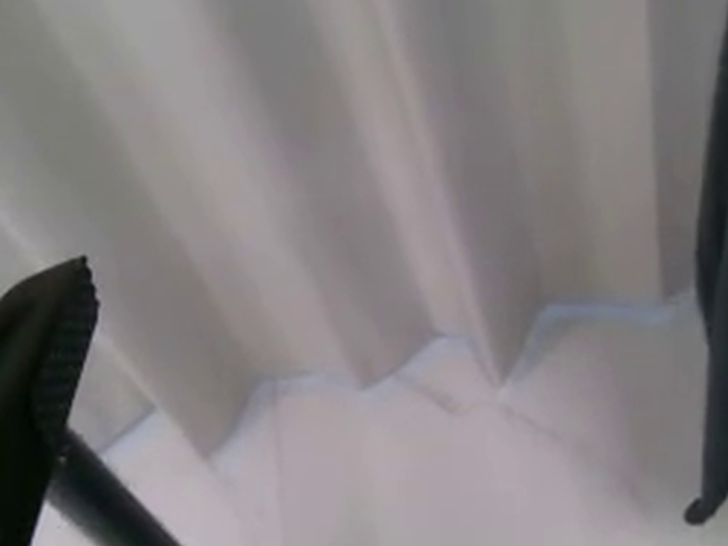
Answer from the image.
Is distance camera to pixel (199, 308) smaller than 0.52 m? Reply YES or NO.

NO

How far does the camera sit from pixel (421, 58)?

approximately 0.905 m

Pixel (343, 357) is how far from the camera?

approximately 1.243 m

